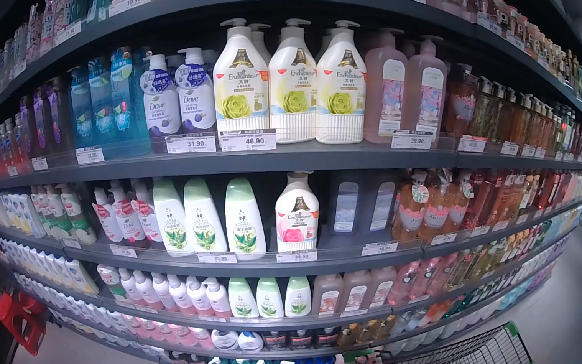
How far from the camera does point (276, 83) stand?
39.7 centimetres

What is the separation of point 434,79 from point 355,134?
212 mm

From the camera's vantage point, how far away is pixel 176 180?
1.620 ft

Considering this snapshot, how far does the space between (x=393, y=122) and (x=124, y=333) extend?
4.873ft

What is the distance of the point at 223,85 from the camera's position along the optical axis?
371mm

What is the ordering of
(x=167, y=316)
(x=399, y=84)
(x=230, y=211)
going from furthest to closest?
(x=167, y=316), (x=230, y=211), (x=399, y=84)

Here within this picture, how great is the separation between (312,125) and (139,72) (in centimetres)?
37.8

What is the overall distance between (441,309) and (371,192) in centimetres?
84.2

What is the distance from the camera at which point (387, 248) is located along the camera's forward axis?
1.885 ft

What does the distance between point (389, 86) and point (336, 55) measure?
12.3cm

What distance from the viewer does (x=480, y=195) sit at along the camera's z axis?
23.28 inches

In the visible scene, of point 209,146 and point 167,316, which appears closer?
point 209,146

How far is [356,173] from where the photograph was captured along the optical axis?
581mm

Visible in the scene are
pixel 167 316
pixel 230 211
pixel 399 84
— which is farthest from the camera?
pixel 167 316

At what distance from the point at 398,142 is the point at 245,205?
345 millimetres

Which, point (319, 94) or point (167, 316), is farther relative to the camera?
point (167, 316)

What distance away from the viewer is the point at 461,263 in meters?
0.74

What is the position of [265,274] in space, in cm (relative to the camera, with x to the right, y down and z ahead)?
(-7.3, 26.9, 64.6)

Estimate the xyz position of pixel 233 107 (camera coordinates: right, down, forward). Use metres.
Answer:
(-0.102, -0.131, 0.393)

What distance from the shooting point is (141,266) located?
0.64 meters

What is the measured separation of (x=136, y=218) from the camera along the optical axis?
0.53 metres

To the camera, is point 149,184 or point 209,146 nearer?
point 209,146

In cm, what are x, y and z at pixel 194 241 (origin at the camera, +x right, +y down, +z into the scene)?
(-24.5, 15.1, 54.6)
